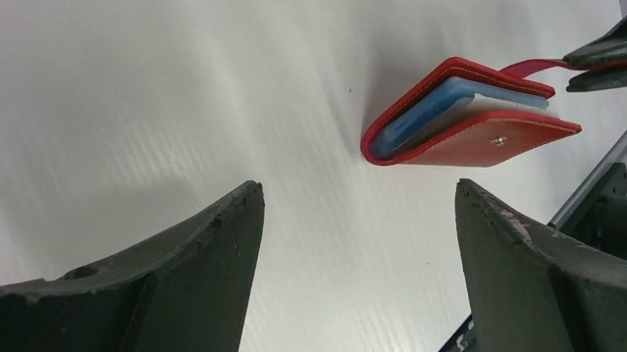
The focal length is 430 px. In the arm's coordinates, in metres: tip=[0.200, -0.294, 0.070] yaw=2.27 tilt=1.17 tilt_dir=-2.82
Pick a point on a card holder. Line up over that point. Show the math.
Card holder: at (496, 133)
Going straight down, the gripper lands at: (272, 193)
Error right in the picture ≈ 0.093 m
Error up in the picture ≈ 0.029 m
Picture right, in the arm's axes = (cos(yaw), sin(yaw)) = (cos(2.27), sin(2.27)) = (-0.644, 0.765)
Picture up, in the arm's axes = (-sin(yaw), cos(yaw)) = (-0.765, -0.644)
Move = error right × picture right + error up × picture up = 0.093 × (-0.644, 0.765) + 0.029 × (-0.765, -0.644) = (-0.082, 0.052) m
Target = tip + move = (0.200, -0.294) + (-0.082, 0.052) = (0.118, -0.242) m
Length of the move = √((-0.082)² + 0.052²) = 0.097 m
Already lined up (within 0.02 m)? 0.097 ≥ 0.02, so no
